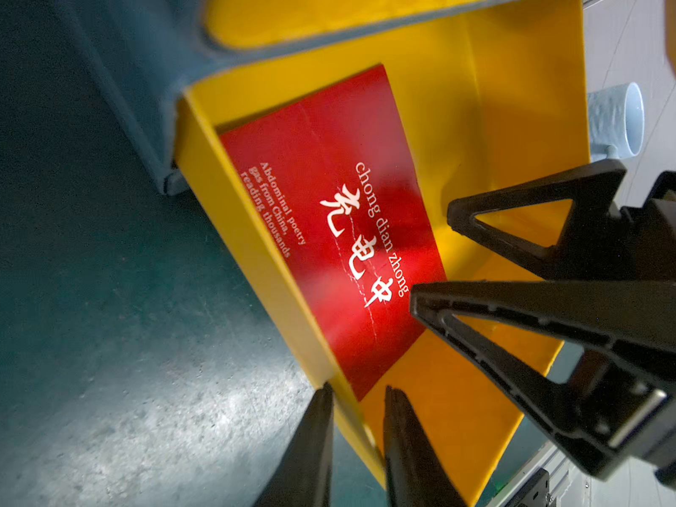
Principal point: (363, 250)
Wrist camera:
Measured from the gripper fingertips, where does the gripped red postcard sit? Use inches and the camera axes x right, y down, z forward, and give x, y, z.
(-0.7, -3.4, 1.3)
